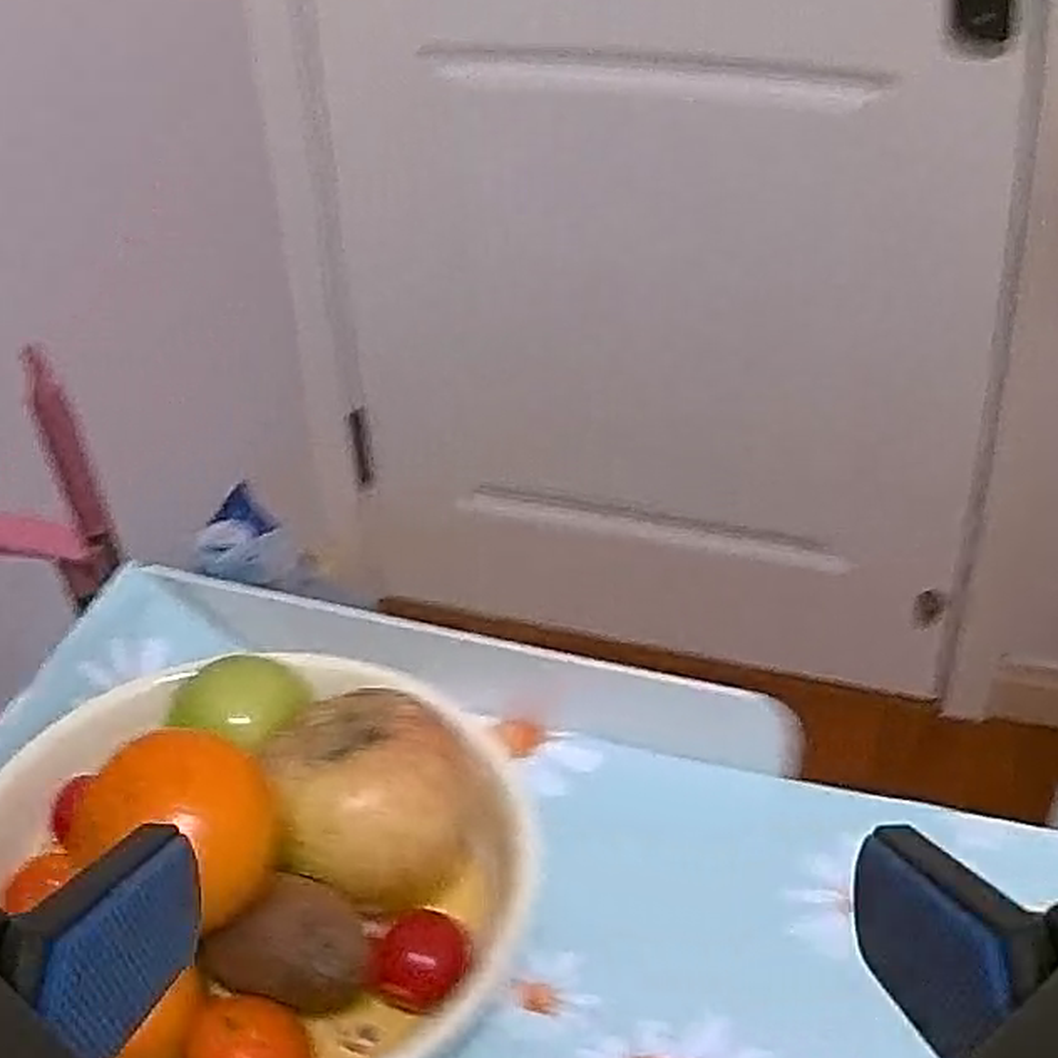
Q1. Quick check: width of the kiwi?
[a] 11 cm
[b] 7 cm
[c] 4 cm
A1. c

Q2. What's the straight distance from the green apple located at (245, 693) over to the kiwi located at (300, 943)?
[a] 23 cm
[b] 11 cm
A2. b

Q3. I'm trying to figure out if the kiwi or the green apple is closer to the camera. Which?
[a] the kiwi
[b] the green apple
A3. a

